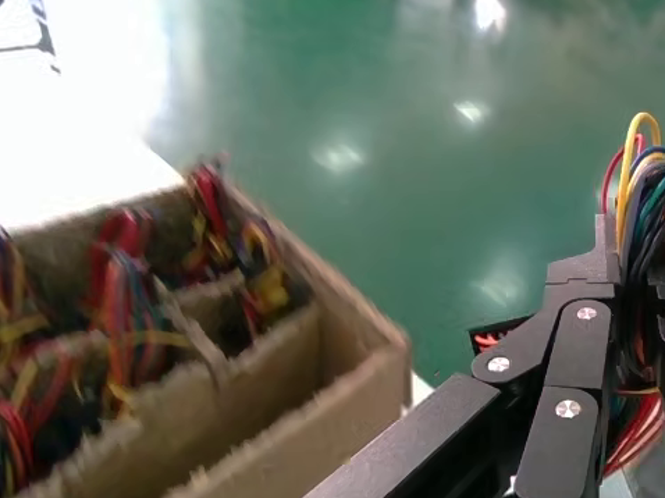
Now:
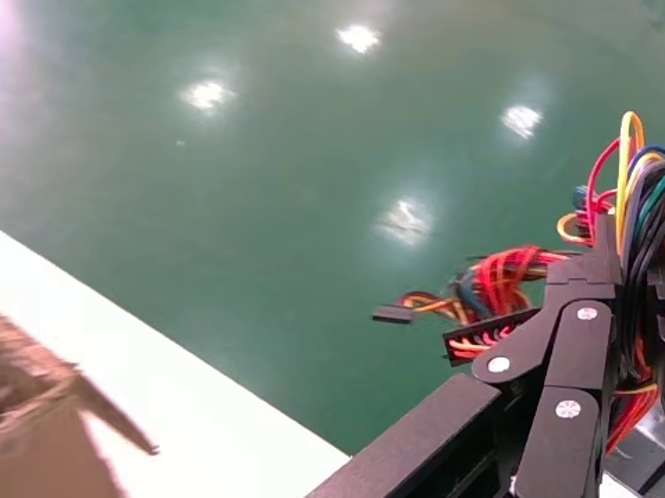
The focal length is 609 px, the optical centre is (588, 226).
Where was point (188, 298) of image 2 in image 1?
hidden
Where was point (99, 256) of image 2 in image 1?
hidden
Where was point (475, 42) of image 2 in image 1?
[589, 123]
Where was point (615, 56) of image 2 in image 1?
out of view
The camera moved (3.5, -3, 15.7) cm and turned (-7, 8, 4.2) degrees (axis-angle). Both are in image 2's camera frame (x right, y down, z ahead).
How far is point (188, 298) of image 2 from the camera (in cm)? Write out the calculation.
In image 1: hidden, so can't triangulate
Estimated depth ≈ 121.9 cm
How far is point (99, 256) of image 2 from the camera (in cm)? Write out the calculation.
In image 1: hidden, so can't triangulate
Estimated depth ≈ 121.7 cm
